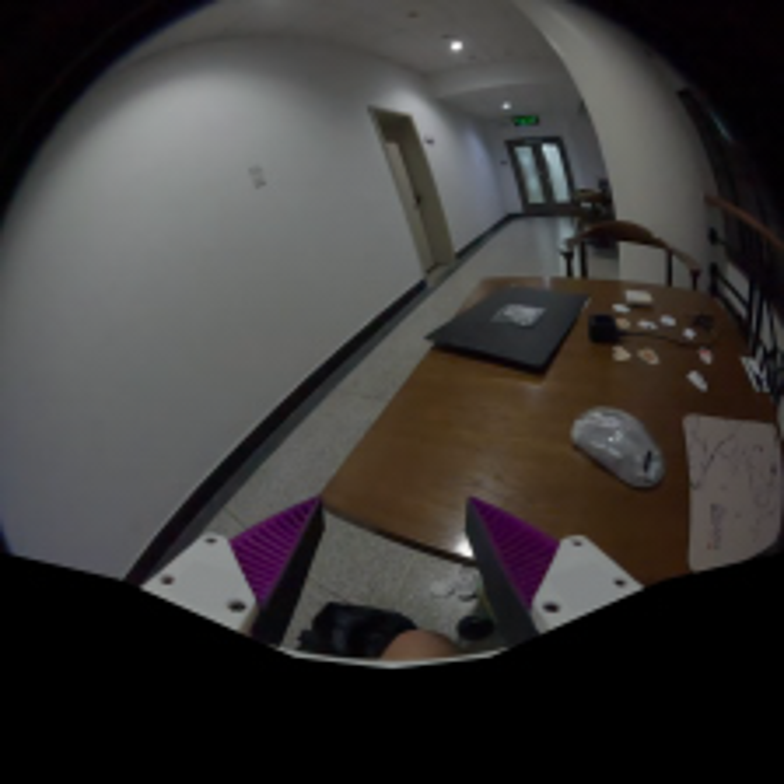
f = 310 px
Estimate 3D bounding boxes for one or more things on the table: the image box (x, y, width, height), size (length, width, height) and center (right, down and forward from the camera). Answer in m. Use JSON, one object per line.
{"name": "clear plastic bag", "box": [570, 410, 95, 76], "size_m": [0.120, 0.065, 0.032], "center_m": [0.241, 0.059, 0.249]}

